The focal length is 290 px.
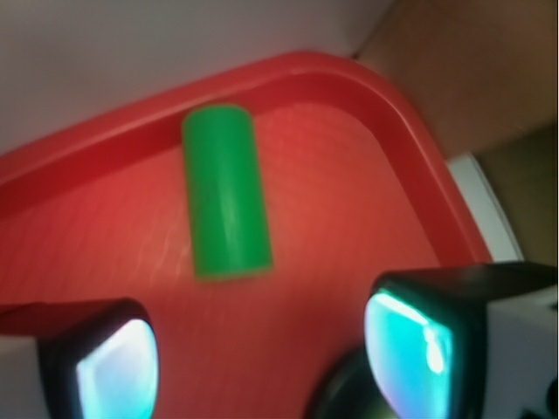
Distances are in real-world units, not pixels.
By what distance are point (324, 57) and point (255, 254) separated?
0.319 ft

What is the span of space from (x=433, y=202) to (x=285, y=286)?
83 mm

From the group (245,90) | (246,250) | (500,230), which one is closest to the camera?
(246,250)

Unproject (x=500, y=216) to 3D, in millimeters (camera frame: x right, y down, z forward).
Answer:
(136, 2, 158)

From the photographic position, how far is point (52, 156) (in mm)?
104

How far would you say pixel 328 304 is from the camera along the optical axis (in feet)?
0.415

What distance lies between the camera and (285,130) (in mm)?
135

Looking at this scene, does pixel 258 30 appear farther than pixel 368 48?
No

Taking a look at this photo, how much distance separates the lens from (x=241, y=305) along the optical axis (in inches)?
4.68

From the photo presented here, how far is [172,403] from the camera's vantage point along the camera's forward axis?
0.107m

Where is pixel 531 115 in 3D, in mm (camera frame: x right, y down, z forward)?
(98, -36, 96)

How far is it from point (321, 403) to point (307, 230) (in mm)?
70

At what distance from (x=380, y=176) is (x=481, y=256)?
61 mm

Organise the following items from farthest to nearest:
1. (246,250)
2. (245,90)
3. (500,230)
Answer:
(500,230) > (245,90) > (246,250)

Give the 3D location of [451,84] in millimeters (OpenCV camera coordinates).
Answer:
(79, -55, 117)

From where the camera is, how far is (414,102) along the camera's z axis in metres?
0.137

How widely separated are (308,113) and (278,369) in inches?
4.60

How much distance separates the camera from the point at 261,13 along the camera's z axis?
10.6 centimetres

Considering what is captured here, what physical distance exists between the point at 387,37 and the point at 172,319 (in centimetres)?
15.8

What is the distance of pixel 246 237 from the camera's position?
98mm

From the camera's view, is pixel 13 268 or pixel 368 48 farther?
pixel 368 48

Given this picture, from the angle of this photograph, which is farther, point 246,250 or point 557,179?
point 557,179

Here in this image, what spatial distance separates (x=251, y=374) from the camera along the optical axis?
4.54 inches
